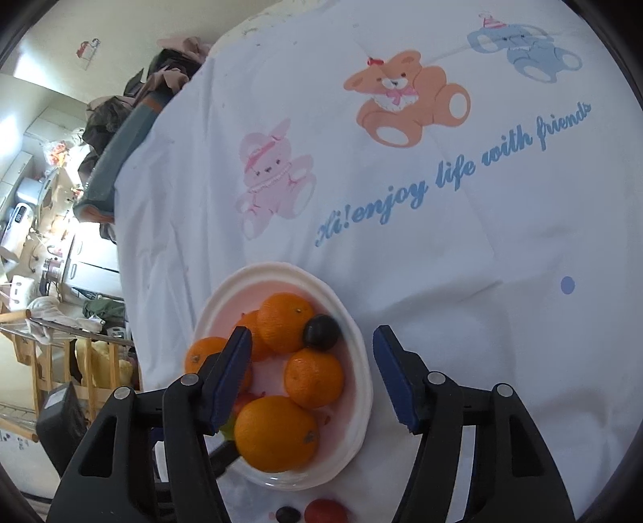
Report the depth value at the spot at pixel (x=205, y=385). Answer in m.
Close to 0.076 m.

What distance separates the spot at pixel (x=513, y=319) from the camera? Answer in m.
I'd say 0.101 m.

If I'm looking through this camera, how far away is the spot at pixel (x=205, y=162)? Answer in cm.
Close to 33.9 cm.

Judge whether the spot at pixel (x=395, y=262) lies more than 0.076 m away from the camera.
yes

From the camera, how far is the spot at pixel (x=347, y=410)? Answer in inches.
Maybe 5.7 in.

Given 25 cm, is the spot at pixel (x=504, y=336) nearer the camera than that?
yes

